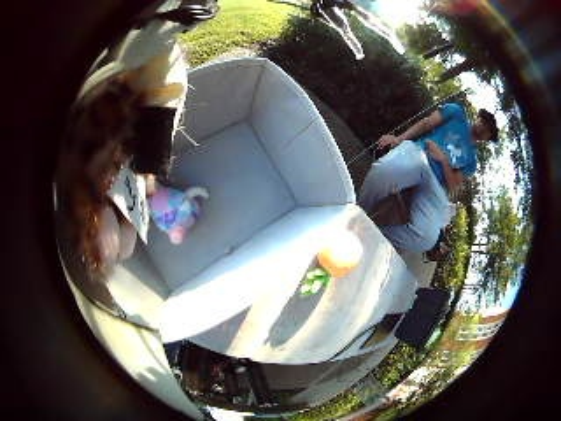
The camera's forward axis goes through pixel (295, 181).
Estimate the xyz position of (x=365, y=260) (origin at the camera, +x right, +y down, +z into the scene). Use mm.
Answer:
(238, 217, 370)

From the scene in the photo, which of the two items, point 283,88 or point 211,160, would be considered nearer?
point 283,88

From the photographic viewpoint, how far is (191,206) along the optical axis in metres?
0.17

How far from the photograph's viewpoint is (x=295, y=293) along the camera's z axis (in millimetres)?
269

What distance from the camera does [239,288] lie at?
0.363ft

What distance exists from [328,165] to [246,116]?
20.3 cm

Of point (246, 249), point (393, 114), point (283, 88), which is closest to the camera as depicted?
point (283, 88)

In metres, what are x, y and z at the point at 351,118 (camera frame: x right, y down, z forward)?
(0.601, -0.777, 1.164)

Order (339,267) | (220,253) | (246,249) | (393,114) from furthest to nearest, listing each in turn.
(393,114), (339,267), (220,253), (246,249)

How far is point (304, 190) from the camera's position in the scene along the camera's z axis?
226 millimetres

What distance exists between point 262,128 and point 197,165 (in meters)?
0.14

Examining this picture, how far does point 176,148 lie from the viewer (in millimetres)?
179

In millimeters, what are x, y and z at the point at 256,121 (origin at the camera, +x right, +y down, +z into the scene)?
(-71, -141, 232)

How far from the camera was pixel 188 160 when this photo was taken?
0.20 meters

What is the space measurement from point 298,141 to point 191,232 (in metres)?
0.24

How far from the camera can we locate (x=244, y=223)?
237 millimetres

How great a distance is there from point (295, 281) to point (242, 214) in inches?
7.69

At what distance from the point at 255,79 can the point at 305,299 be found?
0.46 m

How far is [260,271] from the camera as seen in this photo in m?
0.13

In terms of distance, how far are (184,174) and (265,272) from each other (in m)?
0.22

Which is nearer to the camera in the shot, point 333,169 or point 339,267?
point 333,169

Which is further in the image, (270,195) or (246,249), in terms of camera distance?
(270,195)

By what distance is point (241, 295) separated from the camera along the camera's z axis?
10.0 cm
